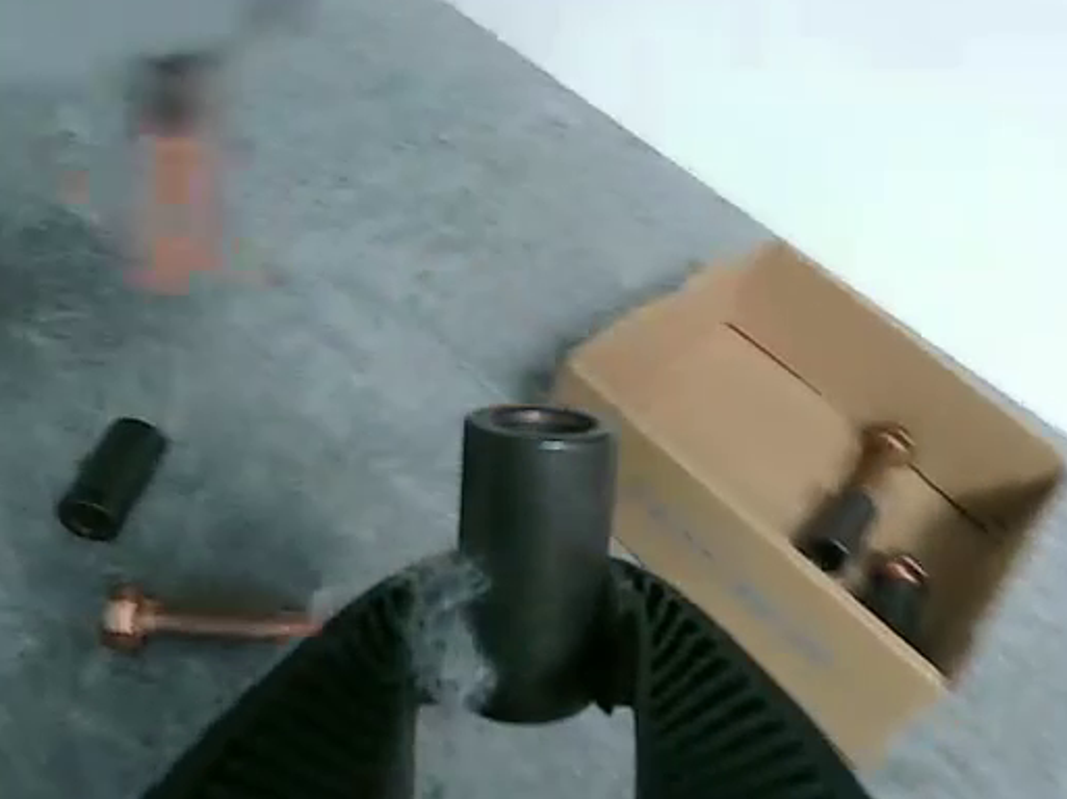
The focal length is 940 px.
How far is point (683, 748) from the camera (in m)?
0.095
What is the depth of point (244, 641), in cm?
26.1
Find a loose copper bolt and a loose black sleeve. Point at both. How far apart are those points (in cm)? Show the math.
Loose copper bolt: at (204, 625), depth ≈ 25.6 cm
Loose black sleeve: at (111, 477), depth ≈ 27.1 cm
Offset in the image plane ≈ 5.1 cm
Depth offset = 27.1 − 25.6 = 1.5 cm
Straight-line distance = √(offset in the image plane² + depth offset²) = √(5.1² + 1.5²) = 5.3 cm
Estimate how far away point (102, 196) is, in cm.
35.3
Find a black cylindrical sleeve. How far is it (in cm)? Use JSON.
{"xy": [539, 552], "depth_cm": 10.4}
